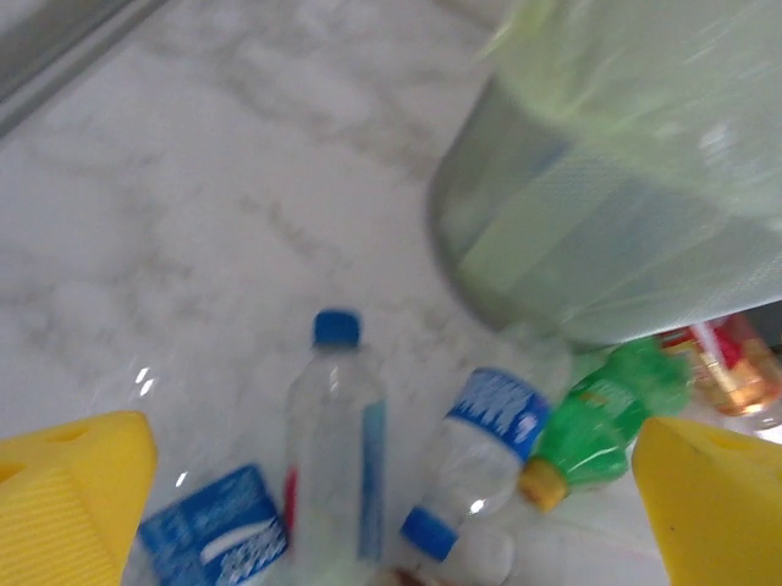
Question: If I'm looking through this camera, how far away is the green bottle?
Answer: The range from the camera to the green bottle is 32.8 cm.

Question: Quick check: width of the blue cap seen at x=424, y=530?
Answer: The blue cap seen at x=424, y=530 is roughly 2.0 cm across.

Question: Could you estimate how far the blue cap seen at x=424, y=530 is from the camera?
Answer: The camera is separated from the blue cap seen at x=424, y=530 by 26.8 cm.

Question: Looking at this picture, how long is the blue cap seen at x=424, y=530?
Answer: At its longest, the blue cap seen at x=424, y=530 measures roughly 2.9 cm.

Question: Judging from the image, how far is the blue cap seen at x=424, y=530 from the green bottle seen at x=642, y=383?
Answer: The actual distance between the blue cap seen at x=424, y=530 and the green bottle seen at x=642, y=383 is close to 18.0 cm.

